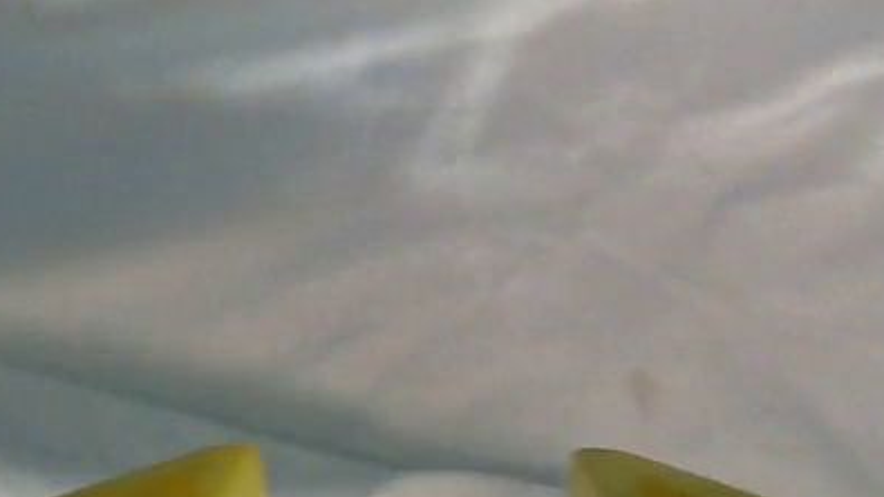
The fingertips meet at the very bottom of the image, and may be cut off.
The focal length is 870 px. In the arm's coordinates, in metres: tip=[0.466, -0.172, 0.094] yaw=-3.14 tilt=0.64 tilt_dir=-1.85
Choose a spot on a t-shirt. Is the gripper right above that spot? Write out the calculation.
T-shirt: at (582, 155)
Spot straight below the gripper: (334, 405)
Offset right in the picture ~ 0.051 m
Offset up in the picture ~ 0.050 m
Picture right, in the arm's axes = (cos(yaw), sin(yaw)) = (cos(-3.14), sin(-3.14)) = (-1.000, -0.002)
Picture up, in the arm's axes = (-sin(yaw), cos(yaw)) = (0.002, -1.000)
Move = offset right * picture right + offset up * picture up = 0.051 * (-1.000, -0.002) + 0.050 * (0.002, -1.000) = (-0.051, -0.050) m
New position = tip + move = (0.466, -0.172) + (-0.051, -0.050) = (0.415, -0.222) m
Length of the move = sqrt((-0.051)**2 + (-0.050)**2) = 0.071 m
Lined up (within 0.02 m)? 0.071 >= 0.02, so no
